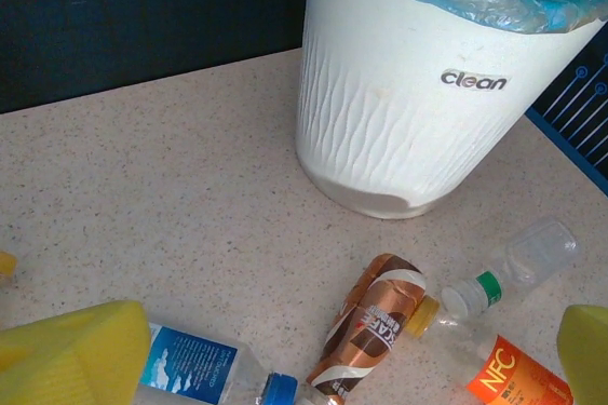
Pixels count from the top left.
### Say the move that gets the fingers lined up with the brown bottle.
Right 1.9 centimetres / down 20.9 centimetres

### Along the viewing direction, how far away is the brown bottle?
Approx. 35.8 centimetres

